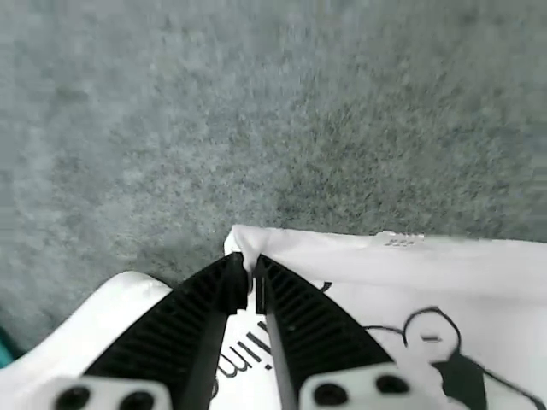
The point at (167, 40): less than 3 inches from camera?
no
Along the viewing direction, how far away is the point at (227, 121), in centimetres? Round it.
approx. 18 centimetres
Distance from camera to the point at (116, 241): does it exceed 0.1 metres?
yes
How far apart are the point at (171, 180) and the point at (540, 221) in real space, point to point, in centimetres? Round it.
approx. 17 centimetres
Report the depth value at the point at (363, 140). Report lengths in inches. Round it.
approx. 7 inches
